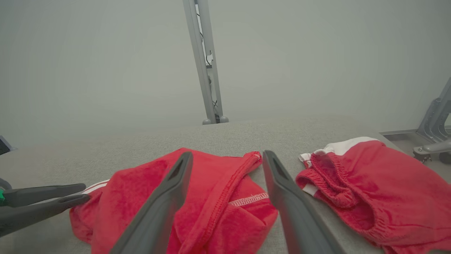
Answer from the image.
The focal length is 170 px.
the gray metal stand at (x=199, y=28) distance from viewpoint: 58.7 centimeters
